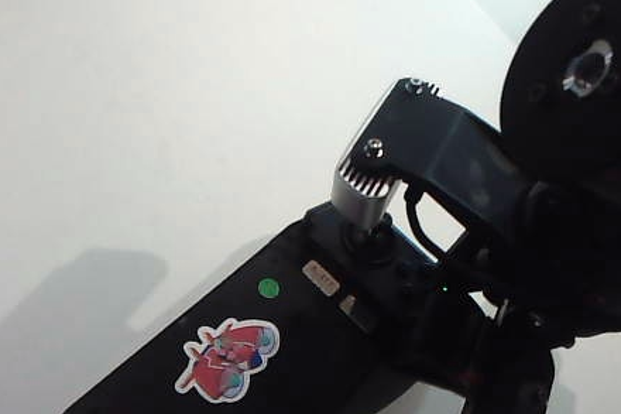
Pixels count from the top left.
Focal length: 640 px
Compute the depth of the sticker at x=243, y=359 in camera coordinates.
28.3 centimeters
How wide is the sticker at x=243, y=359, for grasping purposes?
3.7 centimeters
